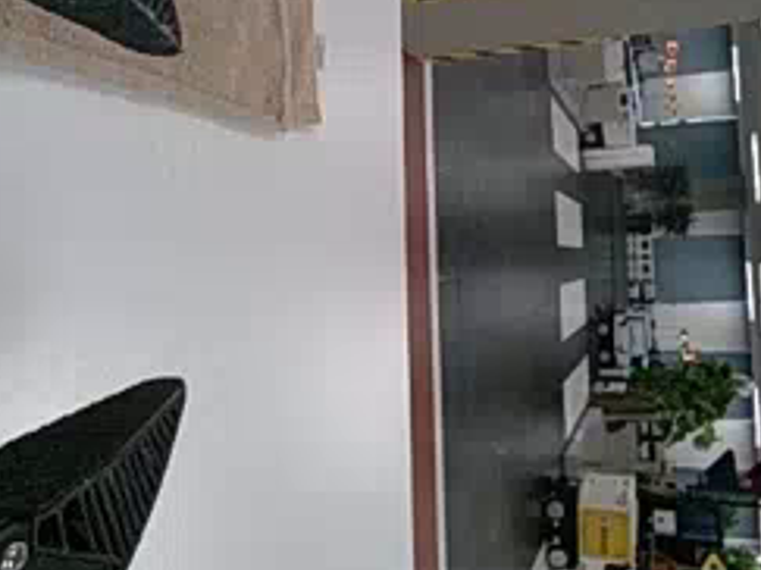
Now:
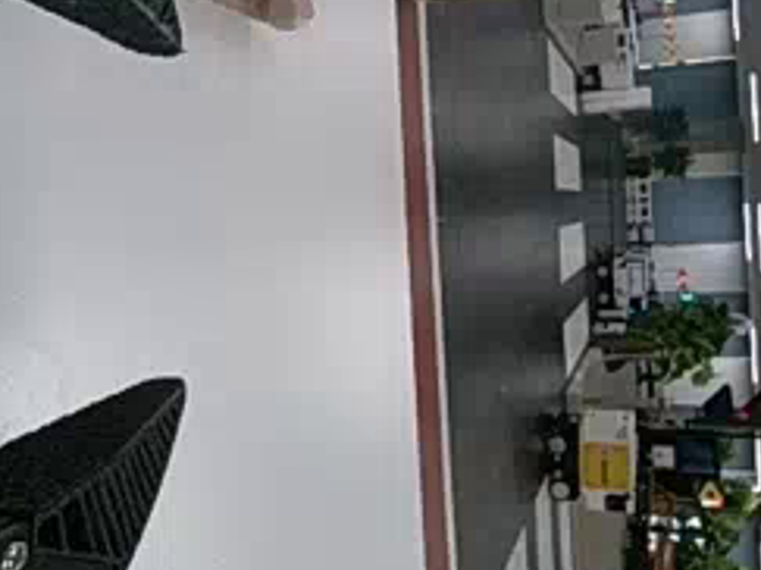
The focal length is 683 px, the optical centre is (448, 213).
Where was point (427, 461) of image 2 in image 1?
[421, 529]
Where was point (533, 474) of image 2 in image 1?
[532, 538]
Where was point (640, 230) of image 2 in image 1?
[641, 287]
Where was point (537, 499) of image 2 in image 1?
[534, 568]
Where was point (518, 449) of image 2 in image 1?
[516, 512]
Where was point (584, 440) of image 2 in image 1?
[583, 505]
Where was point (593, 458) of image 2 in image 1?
[592, 525]
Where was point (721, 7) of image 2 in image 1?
[722, 69]
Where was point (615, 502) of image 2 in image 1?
out of view
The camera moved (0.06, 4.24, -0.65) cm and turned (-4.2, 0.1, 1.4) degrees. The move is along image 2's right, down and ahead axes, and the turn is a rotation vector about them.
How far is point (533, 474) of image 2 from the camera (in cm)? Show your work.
Match in image 1: (532, 538)
Lens distortion: small
Corrected for the turn = (532, 538) rotated by (4.2, -0.1, -1.4) degrees = (535, 476)
Parallax in x = 535 − 533 = 2 px, too small to triangulate
Depth ≈ 505.6 cm
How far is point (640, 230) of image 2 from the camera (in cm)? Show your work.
Match in image 1: (641, 287)
Lens distortion: small
Corrected for the turn = (641, 287) rotated by (4.2, -0.1, -1.4) degrees = (640, 232)
Parallax in y = 232 − 230 = 2 px, too small to triangulate
Depth ≈ 1209.3 cm
